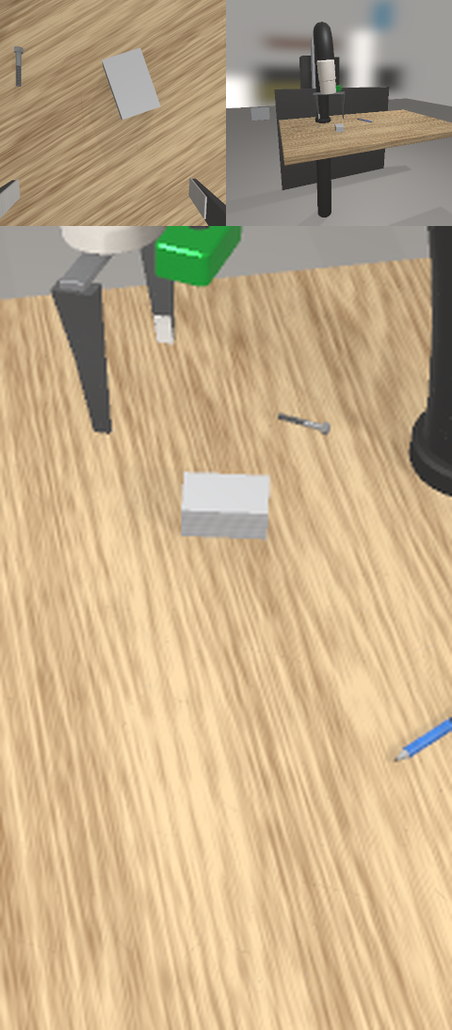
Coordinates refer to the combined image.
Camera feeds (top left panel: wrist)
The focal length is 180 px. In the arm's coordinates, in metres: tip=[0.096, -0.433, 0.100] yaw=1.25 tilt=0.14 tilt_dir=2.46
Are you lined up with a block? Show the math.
Block: pixel (130, 83)
Going straight down, the gripper lands at: (107, 159)
Offset right in the image ≈ 0.022 m
Offset up in the image ≈ 0.074 m
Image right, in the arm's axes = (cos(yaw), sin(yaw)) = (cos(1.25), sin(1.25)) = (0.315, 0.949)
Image up, in the arm's axes = (-sin(yaw), cos(yaw)) = (-0.949, 0.315)
Move = offset right × image right + offset up × image up = 0.022 × (0.315, 0.949) + 0.074 × (-0.949, 0.315) = (-0.063, 0.044) m
Goal = tip + move = (0.096, -0.433) + (-0.063, 0.044) = (0.033, -0.389) m
Length of the move = √((-0.063)² + 0.044²) = 0.077 m
Lined up (within 0.02 m)? 0.077 ≥ 0.02, so no
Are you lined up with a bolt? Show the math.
Bolt: pixel (18, 65)
Going straight down, the gripper lands at: (107, 159)
Offset right in the image ≈ -0.087 m
Offset up in the image ≈ 0.096 m
Image right, in the arm's axes = (cos(yaw), sin(yaw)) = (cos(1.25), sin(1.25)) = (0.315, 0.949)
Image up, in the arm's axes = (-sin(yaw), cos(yaw)) = (-0.949, 0.315)
Move = offset right × image right + offset up × image up = -0.087 × (0.315, 0.949) + 0.096 × (-0.949, 0.315) = (-0.119, -0.052) m
Goal = tip + move = (0.096, -0.433) + (-0.119, -0.052) = (-0.023, -0.485) m
Length of the move = √((-0.119)² + (-0.052)²) = 0.130 m
Lined up (within 0.02 m)? 0.130 ≥ 0.02, so no
